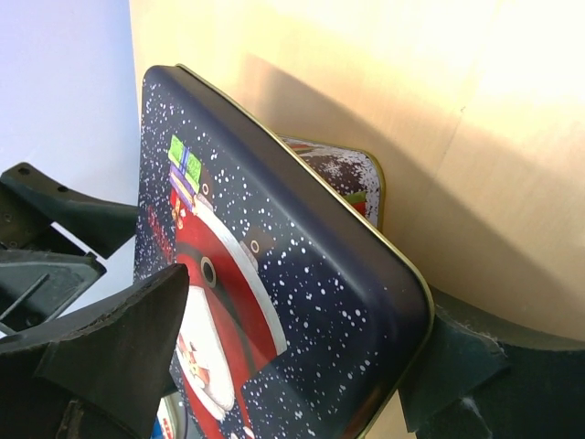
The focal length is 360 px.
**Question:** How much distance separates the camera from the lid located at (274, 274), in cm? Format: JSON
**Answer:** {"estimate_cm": 10.9}

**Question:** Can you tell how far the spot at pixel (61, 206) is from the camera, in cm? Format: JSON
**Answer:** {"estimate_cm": 28.2}

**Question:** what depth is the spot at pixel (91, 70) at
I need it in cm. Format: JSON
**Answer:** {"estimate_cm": 52.5}

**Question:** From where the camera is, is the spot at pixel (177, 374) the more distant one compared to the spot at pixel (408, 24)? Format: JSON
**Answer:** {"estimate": true}

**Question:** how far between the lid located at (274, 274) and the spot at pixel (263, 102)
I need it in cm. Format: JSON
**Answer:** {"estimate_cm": 13.2}

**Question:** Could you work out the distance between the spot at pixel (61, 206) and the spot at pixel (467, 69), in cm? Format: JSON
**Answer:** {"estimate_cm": 29.6}

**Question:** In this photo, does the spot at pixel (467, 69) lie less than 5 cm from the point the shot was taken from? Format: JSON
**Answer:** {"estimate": false}

